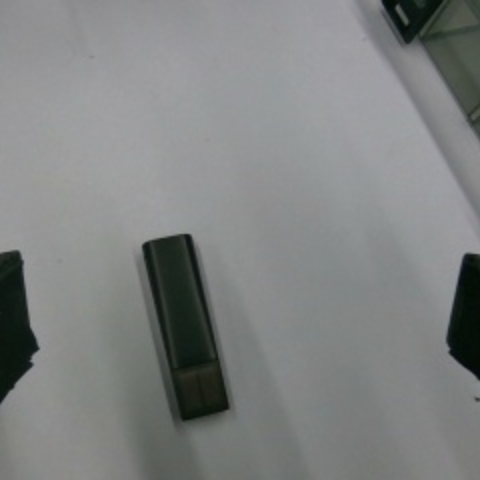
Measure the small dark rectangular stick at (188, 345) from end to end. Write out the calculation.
True size ≈ 6.2 cm
Edges: (166, 236), (203, 414)
Size in the image = √((203 - 166)² + (414 - 236)²) = 182 px
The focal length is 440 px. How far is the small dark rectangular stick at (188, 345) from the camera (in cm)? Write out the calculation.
Distance from the camera = focal length × true size / size in the image = 440 × 6.2 / 182 = 15.0 cm
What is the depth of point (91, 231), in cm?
16.4
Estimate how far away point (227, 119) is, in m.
0.185
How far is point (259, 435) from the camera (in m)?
0.144
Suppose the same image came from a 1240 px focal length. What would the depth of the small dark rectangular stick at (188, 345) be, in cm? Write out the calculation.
Distance from the camera = focal length × true size / size in the image = 1240 × 6.2 / 182 = 42.2 cm
